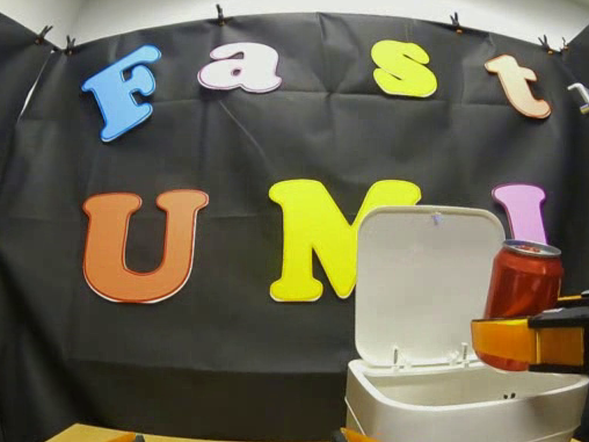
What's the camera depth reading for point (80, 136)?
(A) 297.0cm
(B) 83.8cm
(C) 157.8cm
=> B
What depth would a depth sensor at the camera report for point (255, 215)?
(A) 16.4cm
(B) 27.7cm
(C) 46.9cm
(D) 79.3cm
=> D
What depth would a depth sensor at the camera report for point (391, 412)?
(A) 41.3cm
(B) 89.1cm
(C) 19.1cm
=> C
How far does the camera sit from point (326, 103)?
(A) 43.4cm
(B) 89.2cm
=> B
